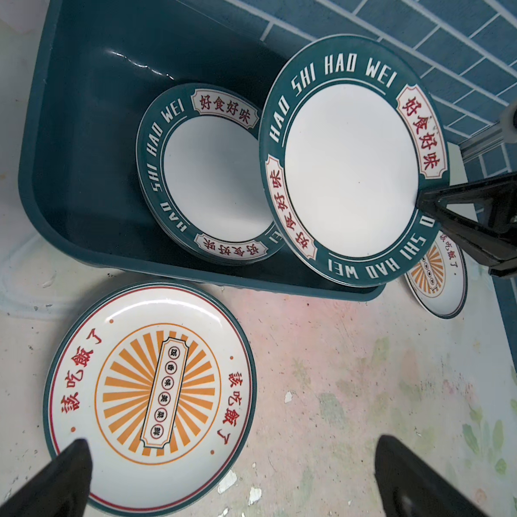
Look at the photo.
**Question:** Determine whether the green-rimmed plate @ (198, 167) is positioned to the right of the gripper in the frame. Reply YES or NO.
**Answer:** NO.

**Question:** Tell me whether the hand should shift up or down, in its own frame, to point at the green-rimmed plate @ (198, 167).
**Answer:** Up.

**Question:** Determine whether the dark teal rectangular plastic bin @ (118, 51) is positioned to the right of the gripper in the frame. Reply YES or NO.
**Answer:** NO.

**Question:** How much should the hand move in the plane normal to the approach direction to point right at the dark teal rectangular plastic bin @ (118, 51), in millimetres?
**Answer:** Left 110 mm / up 151 mm.

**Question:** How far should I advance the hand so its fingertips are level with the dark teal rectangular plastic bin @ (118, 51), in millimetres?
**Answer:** Approx. 296 mm.

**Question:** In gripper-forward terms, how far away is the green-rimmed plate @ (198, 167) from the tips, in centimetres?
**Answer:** Roughly 25.3 cm.

